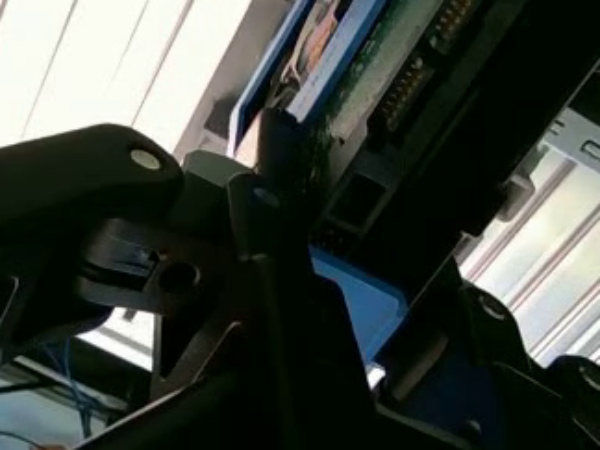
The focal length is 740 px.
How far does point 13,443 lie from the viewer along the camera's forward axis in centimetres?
158.9

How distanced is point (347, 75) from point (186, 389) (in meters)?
0.08

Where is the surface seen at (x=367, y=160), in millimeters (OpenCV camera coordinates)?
(11, -11, 124)

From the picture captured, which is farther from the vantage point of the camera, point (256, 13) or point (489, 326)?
point (256, 13)

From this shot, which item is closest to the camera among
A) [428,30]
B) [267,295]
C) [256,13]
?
[267,295]

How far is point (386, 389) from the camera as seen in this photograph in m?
0.13

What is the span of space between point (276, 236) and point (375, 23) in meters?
0.05

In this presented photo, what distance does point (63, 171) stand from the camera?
0.325ft

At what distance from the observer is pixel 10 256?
0.09 m

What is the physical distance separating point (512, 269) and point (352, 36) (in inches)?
15.94

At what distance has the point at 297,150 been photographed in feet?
0.49

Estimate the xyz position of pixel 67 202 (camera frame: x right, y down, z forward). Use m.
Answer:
(-0.030, -0.003, 0.095)

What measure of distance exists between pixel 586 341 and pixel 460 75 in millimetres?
478

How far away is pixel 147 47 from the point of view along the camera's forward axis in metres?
0.46

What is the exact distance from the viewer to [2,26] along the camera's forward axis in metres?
0.46

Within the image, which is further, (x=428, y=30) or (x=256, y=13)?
(x=256, y=13)

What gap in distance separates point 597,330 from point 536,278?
67mm

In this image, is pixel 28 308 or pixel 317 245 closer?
pixel 28 308

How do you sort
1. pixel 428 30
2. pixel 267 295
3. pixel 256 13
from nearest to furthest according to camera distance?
pixel 267 295 < pixel 428 30 < pixel 256 13

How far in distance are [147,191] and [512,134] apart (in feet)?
0.19

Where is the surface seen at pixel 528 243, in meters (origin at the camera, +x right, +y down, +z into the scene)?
(0.156, 0.013, 0.507)

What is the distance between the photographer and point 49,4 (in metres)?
0.45

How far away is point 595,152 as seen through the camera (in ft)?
0.95
